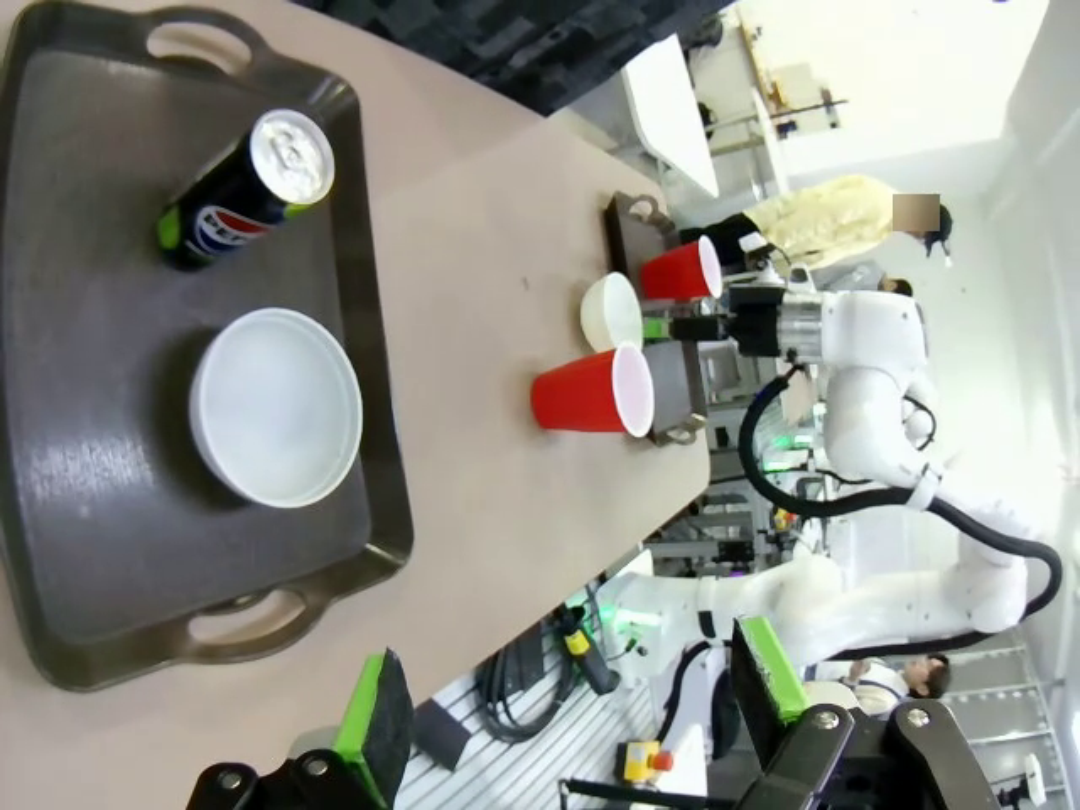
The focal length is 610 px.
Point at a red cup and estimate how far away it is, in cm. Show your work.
Position in the image: (601, 392)
Endpoints: (532, 390), (652, 390)
Apparent span = 652 - 532 = 120 px
Physical span ≈ 13.4 cm
Distance = focal length × physical span / apparent span = 610 × 13.4 / 120 = 68.1 cm
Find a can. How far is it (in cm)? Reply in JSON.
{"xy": [275, 172], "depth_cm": 26.8}
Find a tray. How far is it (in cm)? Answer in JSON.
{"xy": [129, 544], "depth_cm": 29.2}
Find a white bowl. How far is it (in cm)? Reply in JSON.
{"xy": [275, 409], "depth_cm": 37.2}
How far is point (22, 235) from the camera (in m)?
0.238
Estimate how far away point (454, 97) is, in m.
0.621
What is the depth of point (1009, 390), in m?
3.566
